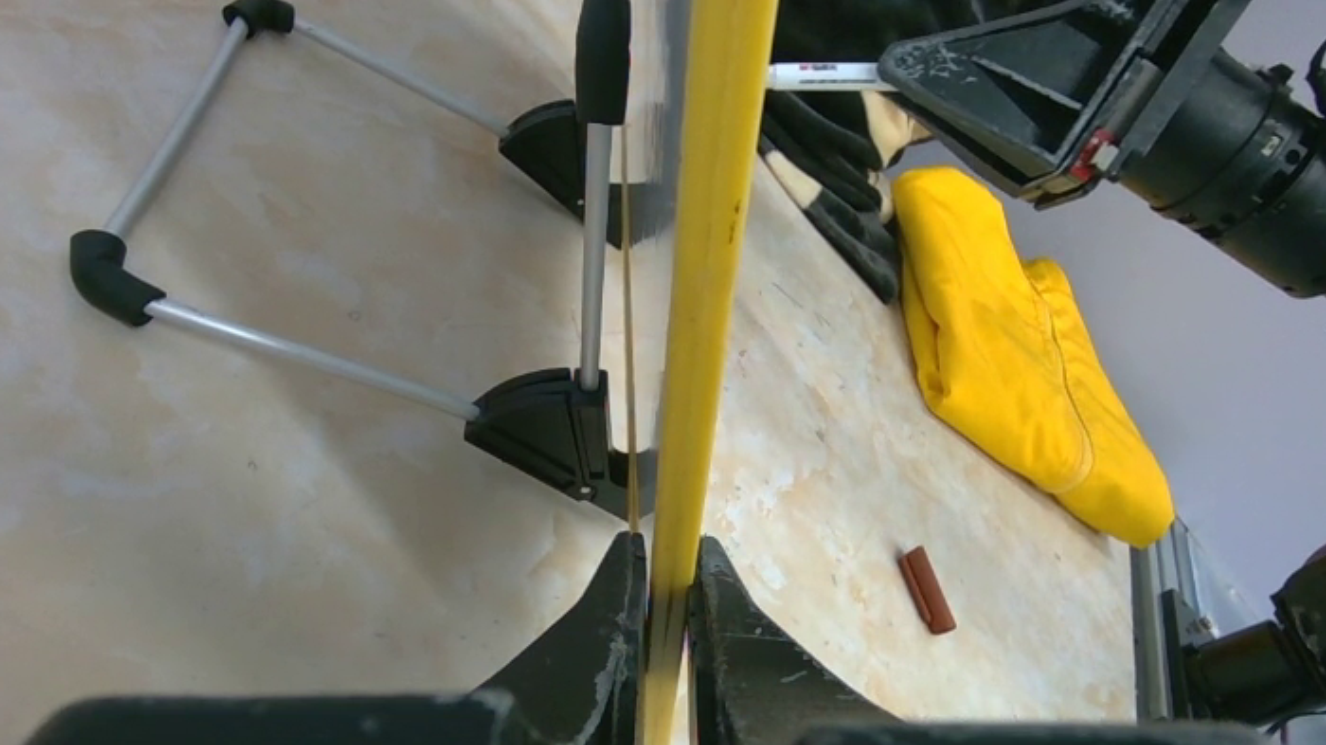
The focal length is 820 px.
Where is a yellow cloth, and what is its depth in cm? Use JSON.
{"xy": [1014, 383], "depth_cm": 54.6}
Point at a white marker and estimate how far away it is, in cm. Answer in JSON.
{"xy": [792, 78], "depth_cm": 36.6}
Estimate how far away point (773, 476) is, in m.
0.35
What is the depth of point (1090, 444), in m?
0.57
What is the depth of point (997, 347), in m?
0.56
